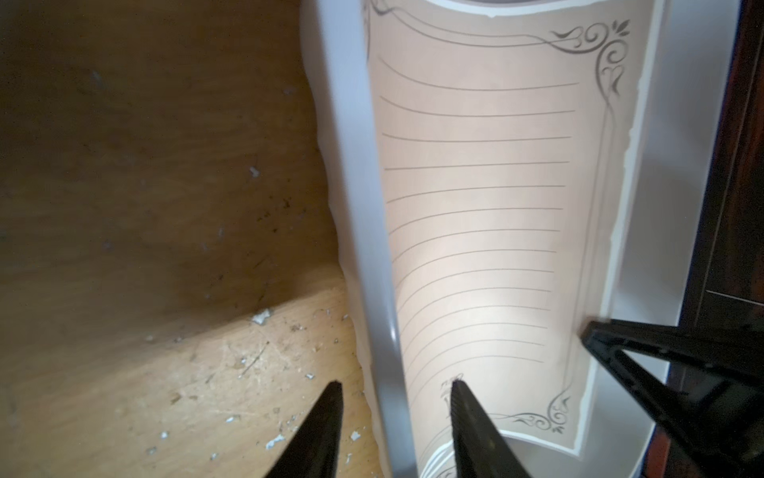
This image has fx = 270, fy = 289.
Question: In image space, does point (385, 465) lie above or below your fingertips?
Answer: below

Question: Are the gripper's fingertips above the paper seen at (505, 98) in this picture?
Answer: no

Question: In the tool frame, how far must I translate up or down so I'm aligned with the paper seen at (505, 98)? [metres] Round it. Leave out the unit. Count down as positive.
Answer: -0.09

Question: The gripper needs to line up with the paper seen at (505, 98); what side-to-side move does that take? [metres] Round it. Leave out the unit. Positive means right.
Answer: +0.06

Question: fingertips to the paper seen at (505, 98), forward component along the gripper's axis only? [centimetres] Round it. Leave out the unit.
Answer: 9

